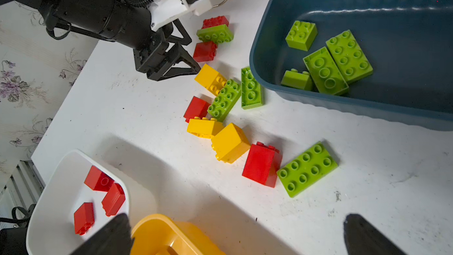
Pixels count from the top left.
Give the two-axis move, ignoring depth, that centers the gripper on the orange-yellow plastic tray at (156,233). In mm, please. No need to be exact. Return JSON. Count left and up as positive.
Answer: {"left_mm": 102, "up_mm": -189}
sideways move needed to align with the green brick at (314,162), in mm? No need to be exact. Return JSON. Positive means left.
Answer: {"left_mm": -93}
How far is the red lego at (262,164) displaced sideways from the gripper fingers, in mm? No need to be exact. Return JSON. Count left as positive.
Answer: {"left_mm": -34}
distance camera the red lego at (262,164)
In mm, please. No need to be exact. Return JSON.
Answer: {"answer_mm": 256}
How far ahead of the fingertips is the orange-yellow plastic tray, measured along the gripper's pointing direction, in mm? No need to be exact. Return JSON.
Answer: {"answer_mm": 122}
